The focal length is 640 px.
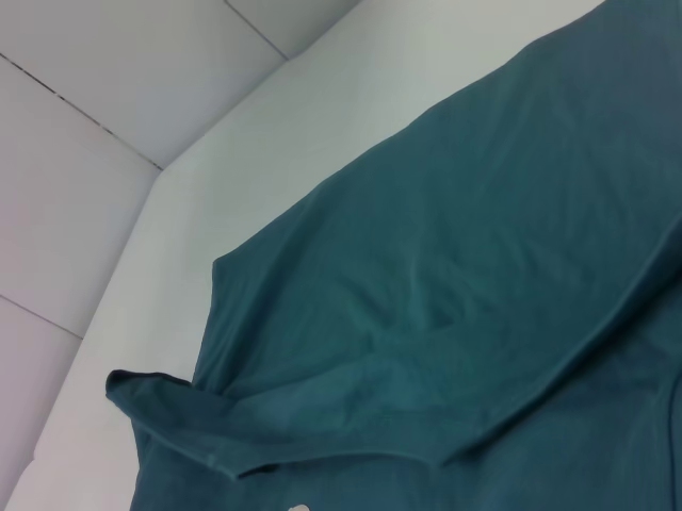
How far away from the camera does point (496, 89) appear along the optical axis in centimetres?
52.7

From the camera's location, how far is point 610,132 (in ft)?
1.328

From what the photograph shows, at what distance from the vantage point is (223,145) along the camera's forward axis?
1.060 meters

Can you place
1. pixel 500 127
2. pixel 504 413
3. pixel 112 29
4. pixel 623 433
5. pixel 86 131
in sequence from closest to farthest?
pixel 623 433
pixel 504 413
pixel 500 127
pixel 112 29
pixel 86 131

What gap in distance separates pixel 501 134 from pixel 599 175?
0.368 feet

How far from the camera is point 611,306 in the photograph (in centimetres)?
33.3

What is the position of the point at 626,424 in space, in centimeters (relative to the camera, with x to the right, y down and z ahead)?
(12.5, 7.4, 29.2)

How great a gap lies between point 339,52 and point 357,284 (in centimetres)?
47.0

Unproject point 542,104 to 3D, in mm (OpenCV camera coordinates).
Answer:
(141, -111, 470)

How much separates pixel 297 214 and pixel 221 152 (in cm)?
41.1

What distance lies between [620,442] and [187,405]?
390 mm

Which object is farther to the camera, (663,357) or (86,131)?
(86,131)

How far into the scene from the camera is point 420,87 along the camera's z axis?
637 millimetres

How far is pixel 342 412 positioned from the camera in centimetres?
44.5

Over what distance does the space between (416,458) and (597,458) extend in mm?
110

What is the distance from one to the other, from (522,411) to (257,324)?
33.1 centimetres

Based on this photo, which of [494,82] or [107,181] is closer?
[494,82]

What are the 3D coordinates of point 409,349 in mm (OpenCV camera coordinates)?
(41, 60, 425)

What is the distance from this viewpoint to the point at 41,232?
3.557 ft

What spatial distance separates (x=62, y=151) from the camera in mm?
1158

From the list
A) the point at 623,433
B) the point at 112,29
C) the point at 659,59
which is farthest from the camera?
the point at 112,29

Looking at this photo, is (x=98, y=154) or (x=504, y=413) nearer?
(x=504, y=413)

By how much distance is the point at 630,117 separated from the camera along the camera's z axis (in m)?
0.400
